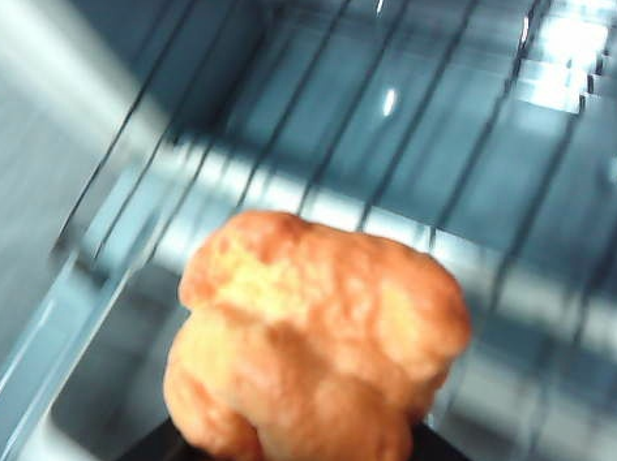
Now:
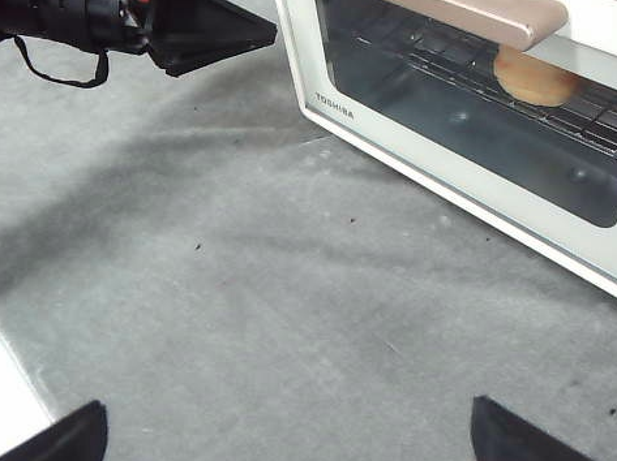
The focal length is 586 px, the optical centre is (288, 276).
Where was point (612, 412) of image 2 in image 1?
out of view
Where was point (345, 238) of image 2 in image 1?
hidden
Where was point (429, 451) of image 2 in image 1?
out of view
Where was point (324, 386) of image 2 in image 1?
out of view
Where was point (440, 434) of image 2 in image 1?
out of view
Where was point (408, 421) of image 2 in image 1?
out of view
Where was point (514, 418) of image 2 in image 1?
on the gripper
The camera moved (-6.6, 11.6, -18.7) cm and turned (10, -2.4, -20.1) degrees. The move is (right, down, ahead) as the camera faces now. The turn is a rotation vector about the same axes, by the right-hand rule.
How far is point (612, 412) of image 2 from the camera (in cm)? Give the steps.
In image 1: out of view, so can't triangulate
Depth ≈ 33.5 cm
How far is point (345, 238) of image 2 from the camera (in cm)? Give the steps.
In image 1: hidden, so can't triangulate
Depth ≈ 44.3 cm
